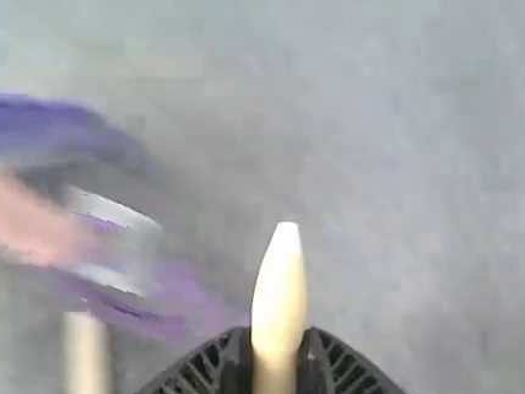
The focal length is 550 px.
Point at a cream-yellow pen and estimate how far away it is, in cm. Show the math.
Position in the image: (276, 282)
Edges: (251, 383), (295, 387)
Size in pixels = √((295 - 251)² + (387 - 383)²) = 44 px
True size ≈ 1.0 cm
Depth = focal length · true size / size in pixels = 550 · 1.0 / 44 = 12.5 cm
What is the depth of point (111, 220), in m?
0.274
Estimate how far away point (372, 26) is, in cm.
29.2
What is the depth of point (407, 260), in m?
0.248
